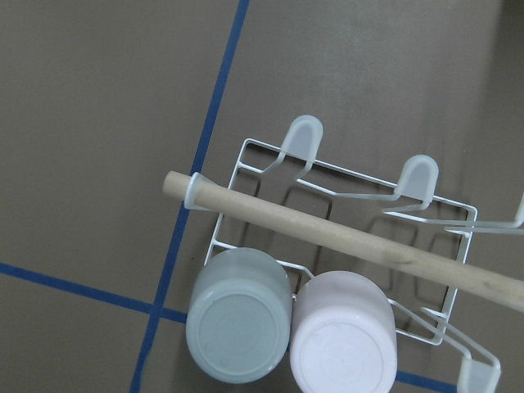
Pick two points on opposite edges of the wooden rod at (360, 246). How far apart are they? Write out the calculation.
Physical size: about 1.3 cm
Endpoints: (358, 256), (365, 233)
Size in the image = sqrt((365 - 358)^2 + (256 - 233)^2) = 24 px
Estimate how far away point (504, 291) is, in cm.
18.6
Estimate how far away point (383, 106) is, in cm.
37.3
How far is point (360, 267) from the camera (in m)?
0.36
